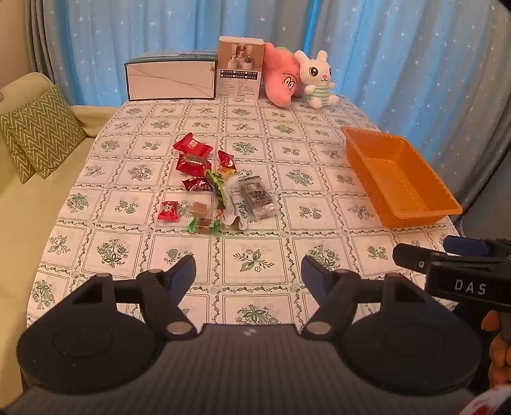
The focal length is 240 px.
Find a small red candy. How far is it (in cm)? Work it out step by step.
Position in the image: (168, 210)
Opposite edges: (168, 200), (168, 221)
Size in the image = 221 - 200 = 21 px
True size ≈ 3.2 cm
Depth = focal length * true size / size in the image = 240 * 3.2 / 21 = 36.6 cm
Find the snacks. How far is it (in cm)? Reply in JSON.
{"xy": [210, 188], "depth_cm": 40.4}
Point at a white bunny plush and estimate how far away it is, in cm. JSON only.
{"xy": [316, 79], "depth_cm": 64.2}
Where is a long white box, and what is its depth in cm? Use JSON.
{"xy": [169, 79], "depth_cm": 61.2}
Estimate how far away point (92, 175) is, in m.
0.40
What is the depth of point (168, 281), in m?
0.10
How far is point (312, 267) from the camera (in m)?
0.12
